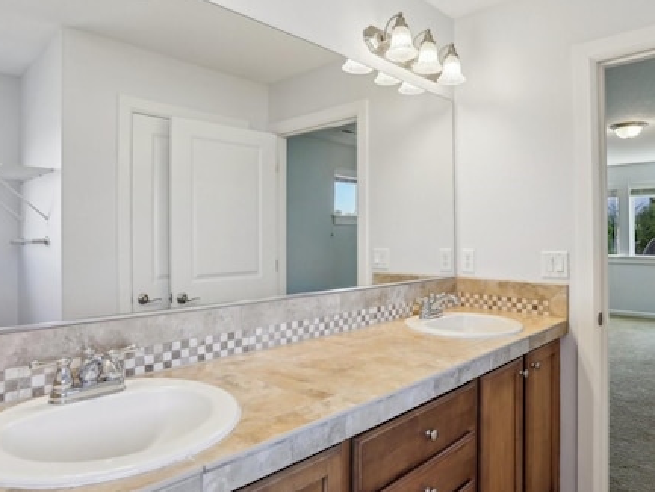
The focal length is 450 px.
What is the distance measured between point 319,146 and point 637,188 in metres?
6.96

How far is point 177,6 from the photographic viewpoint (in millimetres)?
1371

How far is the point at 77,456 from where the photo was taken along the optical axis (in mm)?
997

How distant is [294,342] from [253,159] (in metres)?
0.67

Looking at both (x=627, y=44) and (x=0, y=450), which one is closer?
(x=0, y=450)

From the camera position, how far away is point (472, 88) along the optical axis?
2.28 m

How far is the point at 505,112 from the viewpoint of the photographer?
215 centimetres

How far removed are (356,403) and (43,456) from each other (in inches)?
25.2

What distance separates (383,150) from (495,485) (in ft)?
4.78

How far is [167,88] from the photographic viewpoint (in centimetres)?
139

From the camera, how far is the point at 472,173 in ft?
7.50

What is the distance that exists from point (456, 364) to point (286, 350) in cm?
56

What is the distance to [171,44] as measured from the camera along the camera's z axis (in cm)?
138

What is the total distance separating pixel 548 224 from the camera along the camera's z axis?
6.56 ft

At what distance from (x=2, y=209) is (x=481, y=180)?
1.94m

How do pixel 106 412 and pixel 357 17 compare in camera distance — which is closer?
pixel 106 412

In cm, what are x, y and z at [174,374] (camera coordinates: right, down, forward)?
(-41, 35, 126)

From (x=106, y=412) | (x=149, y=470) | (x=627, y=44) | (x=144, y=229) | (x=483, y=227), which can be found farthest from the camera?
(x=483, y=227)

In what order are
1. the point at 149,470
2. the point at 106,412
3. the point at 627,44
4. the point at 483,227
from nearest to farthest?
the point at 149,470
the point at 106,412
the point at 627,44
the point at 483,227

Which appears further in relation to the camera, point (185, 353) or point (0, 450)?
point (185, 353)

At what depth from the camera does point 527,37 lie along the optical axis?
81.8 inches

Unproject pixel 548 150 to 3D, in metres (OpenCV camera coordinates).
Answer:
(1.03, -0.44, 2.00)

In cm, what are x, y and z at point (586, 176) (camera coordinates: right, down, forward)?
(113, -30, 187)
